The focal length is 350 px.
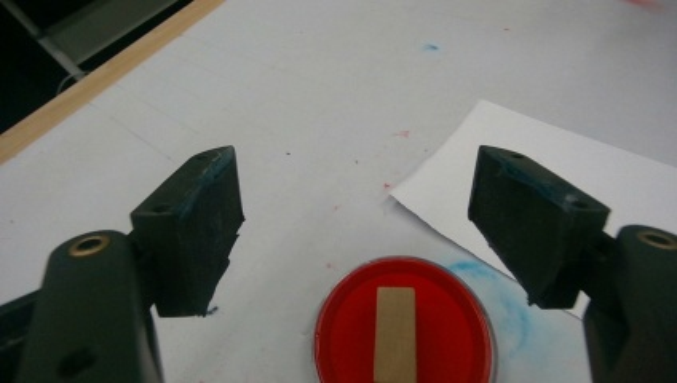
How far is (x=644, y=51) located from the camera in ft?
0.749

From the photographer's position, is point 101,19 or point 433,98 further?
point 101,19

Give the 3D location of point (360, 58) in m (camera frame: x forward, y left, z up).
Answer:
(0.289, -0.019, 0.111)

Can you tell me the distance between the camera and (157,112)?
0.999ft

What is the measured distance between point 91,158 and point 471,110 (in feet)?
0.989

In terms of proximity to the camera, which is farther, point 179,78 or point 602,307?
point 179,78

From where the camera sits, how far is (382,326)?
13.1 cm

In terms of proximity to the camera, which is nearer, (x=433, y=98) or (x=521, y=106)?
(x=521, y=106)

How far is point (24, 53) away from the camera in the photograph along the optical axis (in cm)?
124.4

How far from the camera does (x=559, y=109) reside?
0.216 meters

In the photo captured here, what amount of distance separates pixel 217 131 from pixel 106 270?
223 millimetres

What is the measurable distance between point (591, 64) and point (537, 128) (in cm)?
7.1

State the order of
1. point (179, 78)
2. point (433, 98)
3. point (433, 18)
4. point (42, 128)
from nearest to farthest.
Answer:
1. point (433, 98)
2. point (433, 18)
3. point (179, 78)
4. point (42, 128)

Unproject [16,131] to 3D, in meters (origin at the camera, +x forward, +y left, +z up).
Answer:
(0.364, 0.340, 0.063)

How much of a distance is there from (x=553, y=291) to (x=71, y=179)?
33.2cm

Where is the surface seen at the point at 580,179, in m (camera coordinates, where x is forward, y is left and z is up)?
(0.187, -0.133, 0.006)

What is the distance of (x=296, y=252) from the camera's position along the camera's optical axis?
0.198 meters

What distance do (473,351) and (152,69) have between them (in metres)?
0.373

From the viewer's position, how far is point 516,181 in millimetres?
90

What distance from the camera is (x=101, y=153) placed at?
28.7 cm

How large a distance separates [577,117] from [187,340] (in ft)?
0.851

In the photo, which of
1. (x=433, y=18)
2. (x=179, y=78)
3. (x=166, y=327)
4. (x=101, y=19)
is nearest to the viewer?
(x=166, y=327)

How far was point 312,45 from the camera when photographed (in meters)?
0.313
